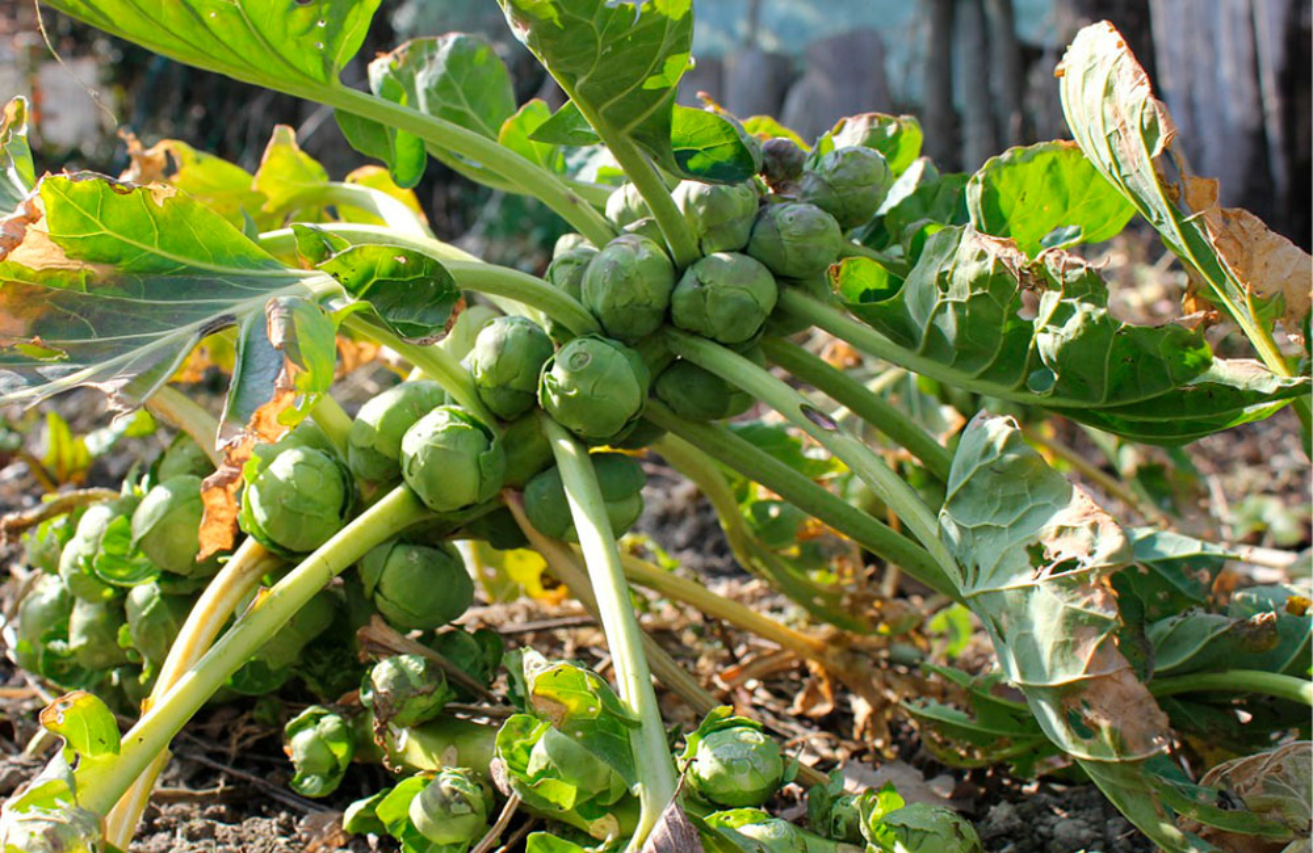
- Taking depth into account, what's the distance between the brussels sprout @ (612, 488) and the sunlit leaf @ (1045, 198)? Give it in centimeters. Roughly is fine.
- 18 centimeters
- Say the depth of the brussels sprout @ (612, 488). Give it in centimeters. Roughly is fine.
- 62 centimeters
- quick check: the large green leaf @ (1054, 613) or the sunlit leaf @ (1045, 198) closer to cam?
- The large green leaf
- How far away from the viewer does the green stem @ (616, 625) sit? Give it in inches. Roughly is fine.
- 22 inches
